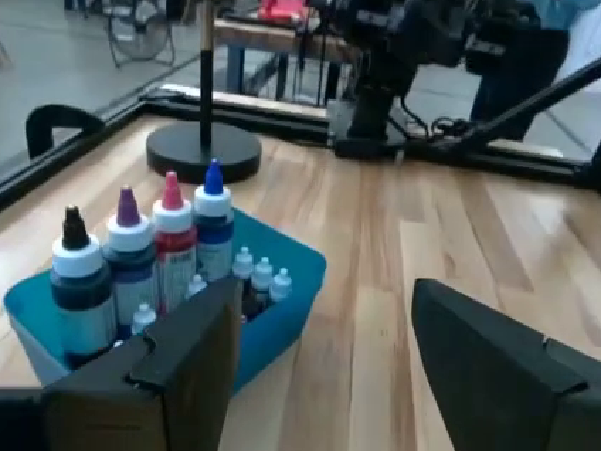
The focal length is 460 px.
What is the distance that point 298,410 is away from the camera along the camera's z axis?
30.4 cm

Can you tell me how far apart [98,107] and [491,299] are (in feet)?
10.882

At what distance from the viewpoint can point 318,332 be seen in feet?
1.215

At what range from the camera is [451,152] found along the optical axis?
715 mm

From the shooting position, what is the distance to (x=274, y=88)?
2740 mm

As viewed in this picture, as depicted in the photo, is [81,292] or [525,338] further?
[81,292]

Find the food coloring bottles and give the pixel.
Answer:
(162, 251)

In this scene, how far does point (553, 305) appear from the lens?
441 millimetres

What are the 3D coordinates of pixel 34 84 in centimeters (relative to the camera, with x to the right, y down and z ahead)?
(-203.0, -107.7, 343.9)

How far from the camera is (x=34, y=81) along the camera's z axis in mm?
3501

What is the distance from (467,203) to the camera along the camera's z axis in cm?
61.3

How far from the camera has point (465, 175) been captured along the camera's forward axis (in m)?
0.702

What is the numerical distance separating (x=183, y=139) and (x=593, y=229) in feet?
1.802

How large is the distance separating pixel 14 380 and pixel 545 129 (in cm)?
381.1

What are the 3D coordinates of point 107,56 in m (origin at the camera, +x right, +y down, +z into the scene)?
(-1.856, -1.624, 4.336)

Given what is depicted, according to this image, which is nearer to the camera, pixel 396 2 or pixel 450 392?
pixel 450 392

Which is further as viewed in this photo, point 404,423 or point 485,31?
point 485,31

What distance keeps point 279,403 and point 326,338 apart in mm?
74
